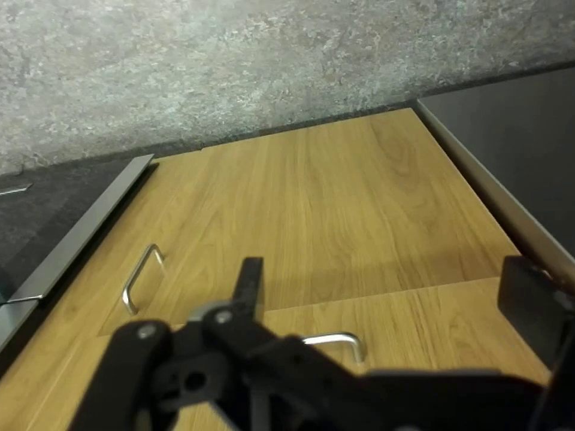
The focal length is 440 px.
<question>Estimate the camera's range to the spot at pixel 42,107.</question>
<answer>101 cm.</answer>
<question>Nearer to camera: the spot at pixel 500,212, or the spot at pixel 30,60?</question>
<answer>The spot at pixel 500,212.</answer>
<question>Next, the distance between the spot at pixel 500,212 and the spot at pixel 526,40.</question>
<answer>60 cm.</answer>
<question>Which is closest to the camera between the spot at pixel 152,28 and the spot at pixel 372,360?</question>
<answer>The spot at pixel 372,360.</answer>
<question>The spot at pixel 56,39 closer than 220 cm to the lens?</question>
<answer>Yes.</answer>
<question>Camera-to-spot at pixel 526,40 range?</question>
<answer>90 cm.</answer>
